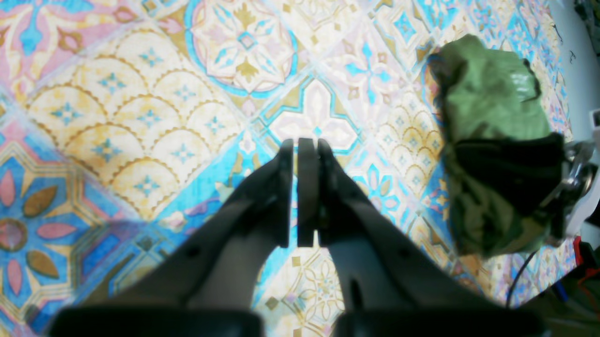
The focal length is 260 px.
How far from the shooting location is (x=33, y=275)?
0.418 ft

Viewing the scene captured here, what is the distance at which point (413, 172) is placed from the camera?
27.9 cm

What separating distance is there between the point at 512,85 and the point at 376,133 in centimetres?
22.4

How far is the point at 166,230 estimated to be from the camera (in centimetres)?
15.8

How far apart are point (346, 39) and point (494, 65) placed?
0.215m

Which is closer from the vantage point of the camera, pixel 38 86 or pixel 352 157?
pixel 38 86

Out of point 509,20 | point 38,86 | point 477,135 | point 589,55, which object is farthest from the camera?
point 589,55

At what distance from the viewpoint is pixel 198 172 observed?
17.0cm

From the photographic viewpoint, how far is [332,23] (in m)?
0.240

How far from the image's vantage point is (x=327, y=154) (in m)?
0.105

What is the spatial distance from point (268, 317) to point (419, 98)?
27.4cm

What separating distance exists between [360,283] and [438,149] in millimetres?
281

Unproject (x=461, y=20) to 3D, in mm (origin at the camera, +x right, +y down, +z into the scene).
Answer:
(223, -215, 360)

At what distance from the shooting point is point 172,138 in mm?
164

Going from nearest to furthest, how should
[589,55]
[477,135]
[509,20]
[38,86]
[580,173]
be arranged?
1. [38,86]
2. [580,173]
3. [477,135]
4. [509,20]
5. [589,55]

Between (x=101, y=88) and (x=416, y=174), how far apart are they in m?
0.281

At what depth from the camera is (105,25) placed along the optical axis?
0.498 feet

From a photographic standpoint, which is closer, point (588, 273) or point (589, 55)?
point (588, 273)

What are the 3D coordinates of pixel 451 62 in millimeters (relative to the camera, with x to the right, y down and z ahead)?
(180, -134, 311)

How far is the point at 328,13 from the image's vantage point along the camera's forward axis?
0.781ft

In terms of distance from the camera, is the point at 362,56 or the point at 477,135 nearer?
the point at 362,56

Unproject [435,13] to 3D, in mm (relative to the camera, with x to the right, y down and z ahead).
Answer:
(170, -205, 329)

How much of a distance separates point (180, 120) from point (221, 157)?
3.5cm
